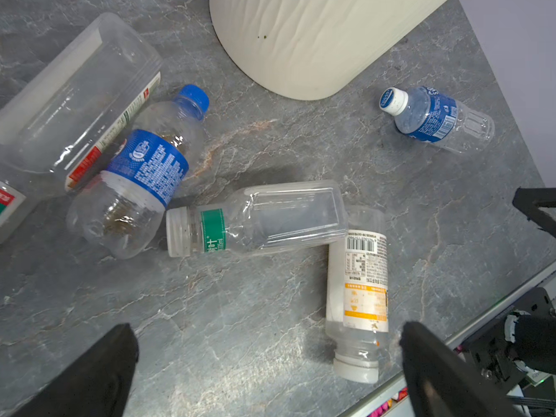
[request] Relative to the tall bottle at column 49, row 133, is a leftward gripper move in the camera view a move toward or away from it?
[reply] toward
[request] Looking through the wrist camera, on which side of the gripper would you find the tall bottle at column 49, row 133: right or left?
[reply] left
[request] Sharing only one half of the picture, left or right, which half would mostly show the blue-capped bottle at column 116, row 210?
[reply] left
